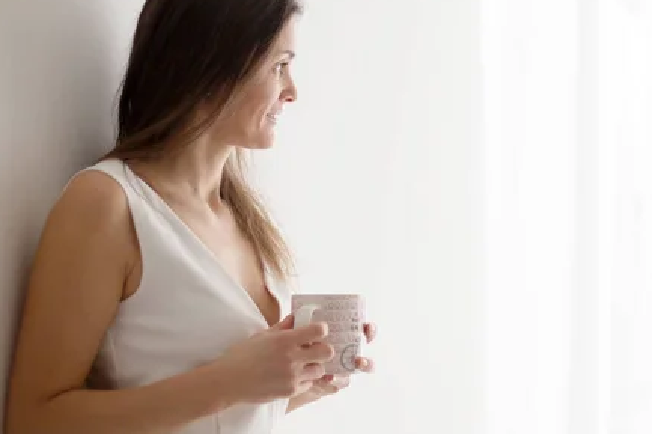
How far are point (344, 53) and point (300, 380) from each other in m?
1.01

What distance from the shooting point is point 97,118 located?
5.00 ft

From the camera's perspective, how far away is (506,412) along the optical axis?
2.51 m

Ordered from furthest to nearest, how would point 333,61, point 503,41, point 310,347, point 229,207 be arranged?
point 503,41 > point 333,61 > point 229,207 > point 310,347

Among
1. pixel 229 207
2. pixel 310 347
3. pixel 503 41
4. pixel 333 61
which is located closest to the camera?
pixel 310 347

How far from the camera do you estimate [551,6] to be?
97.4 inches

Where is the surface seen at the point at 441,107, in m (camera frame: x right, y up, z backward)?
(0.26, 0.25, -2.42)

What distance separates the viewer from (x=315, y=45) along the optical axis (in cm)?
209

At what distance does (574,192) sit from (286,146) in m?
0.78

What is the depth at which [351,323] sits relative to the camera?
4.45 ft

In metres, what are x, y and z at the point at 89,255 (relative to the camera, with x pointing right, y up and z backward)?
(-0.28, -0.05, -1.27)

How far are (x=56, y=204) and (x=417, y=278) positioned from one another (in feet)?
3.84

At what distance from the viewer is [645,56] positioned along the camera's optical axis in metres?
2.38

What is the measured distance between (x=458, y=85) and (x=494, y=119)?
5.2 inches

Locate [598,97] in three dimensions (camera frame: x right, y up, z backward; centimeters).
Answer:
(61, 27, -242)

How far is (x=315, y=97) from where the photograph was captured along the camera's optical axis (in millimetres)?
2086

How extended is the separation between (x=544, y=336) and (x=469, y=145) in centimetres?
47

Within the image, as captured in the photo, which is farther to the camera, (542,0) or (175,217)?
(542,0)

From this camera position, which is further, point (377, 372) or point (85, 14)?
point (377, 372)

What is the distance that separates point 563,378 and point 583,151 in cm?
52

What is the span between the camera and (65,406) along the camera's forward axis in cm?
125

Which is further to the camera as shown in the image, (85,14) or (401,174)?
(401,174)

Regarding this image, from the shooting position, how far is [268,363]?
1.29 metres
